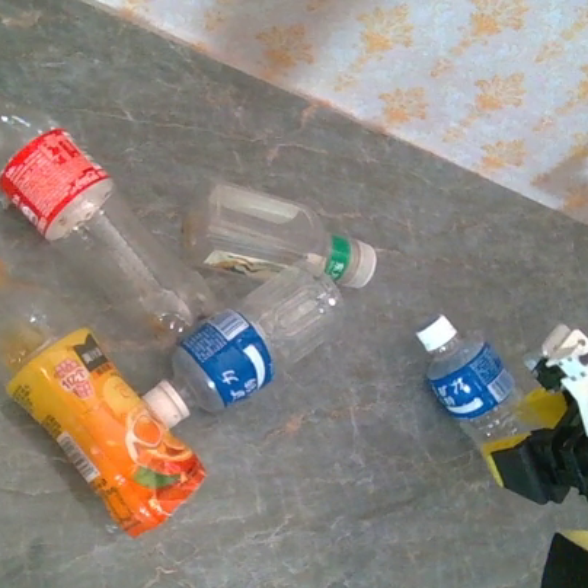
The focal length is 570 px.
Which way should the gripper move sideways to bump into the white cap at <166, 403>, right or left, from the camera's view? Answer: left
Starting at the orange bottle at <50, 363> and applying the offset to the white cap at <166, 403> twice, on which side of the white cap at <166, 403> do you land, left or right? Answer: right
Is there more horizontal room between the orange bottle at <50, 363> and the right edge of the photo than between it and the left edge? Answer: yes
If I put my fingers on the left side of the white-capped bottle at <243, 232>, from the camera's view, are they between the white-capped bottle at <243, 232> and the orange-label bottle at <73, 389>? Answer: yes
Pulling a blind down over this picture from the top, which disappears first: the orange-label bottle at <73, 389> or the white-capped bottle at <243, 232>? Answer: the white-capped bottle
